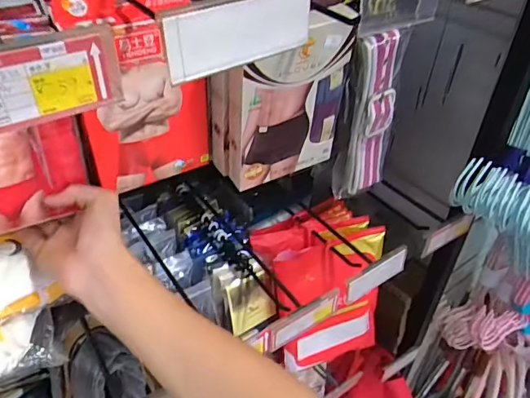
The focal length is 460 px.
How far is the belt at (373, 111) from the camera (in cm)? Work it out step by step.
Edges: (380, 33), (365, 189)
True size ≈ 19.4 cm
Apparent size = √((380 - 365)² + (189 - 33)²) = 157 px
Distance from the camera = focal length · true size / apparent size = 460 · 19.4 / 157 = 56.8 cm
